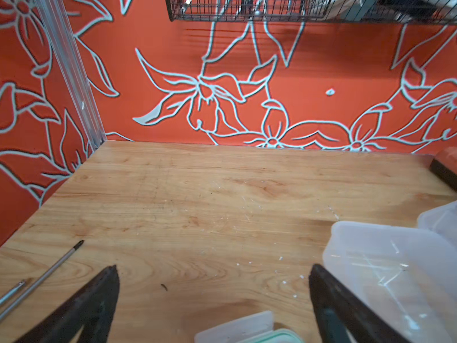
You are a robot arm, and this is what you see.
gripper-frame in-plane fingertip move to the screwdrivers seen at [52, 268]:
21.8 cm left, 14.9 cm down.
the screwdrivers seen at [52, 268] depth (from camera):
26.5 cm.
